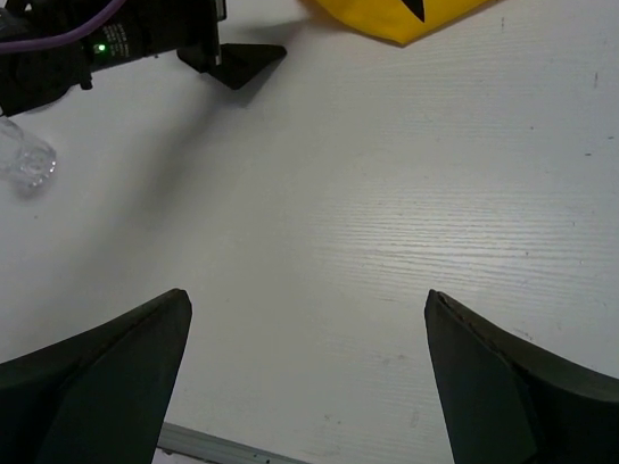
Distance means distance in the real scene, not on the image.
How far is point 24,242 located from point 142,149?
0.725ft

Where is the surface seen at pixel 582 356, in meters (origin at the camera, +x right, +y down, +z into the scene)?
(0.212, 0.097, 0.333)

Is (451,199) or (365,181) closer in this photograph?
(451,199)

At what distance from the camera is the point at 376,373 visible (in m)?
0.391

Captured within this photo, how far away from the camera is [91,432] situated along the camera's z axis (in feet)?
0.289

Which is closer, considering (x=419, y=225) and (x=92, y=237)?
(x=419, y=225)

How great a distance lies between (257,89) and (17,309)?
426 millimetres

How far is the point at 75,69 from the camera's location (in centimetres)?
37.6

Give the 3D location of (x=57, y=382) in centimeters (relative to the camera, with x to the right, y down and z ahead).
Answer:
(-4.4, 2.6, 7.7)

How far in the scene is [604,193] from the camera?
13.94 inches

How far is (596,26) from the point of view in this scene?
38.9 cm

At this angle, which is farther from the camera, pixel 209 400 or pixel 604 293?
pixel 209 400

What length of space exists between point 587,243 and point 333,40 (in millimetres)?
328

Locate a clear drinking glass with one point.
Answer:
(18, 159)

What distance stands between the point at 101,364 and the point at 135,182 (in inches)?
19.90

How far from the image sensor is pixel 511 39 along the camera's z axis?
1.368 ft

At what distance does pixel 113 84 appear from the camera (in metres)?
0.618

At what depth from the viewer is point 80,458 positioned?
8.4cm
